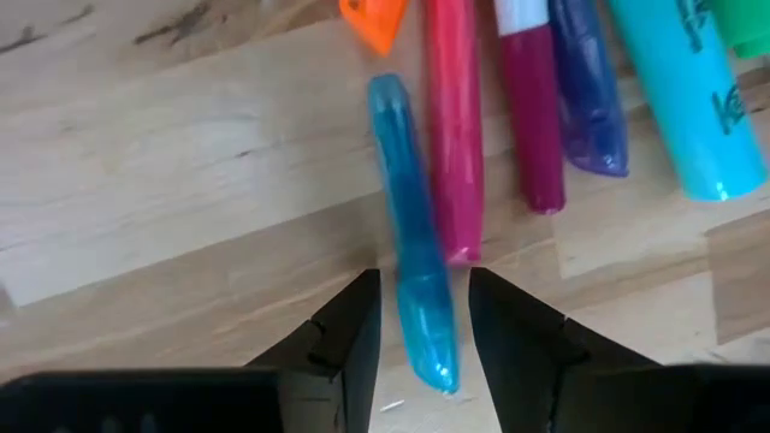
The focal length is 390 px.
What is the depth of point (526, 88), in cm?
9.7
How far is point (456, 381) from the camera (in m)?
0.11
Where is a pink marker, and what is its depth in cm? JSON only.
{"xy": [454, 132], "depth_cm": 9.7}
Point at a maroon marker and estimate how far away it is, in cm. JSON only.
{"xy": [529, 108], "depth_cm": 9.8}
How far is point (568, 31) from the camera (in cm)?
9.5
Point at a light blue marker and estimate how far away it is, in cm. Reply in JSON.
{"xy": [412, 289], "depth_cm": 10.4}
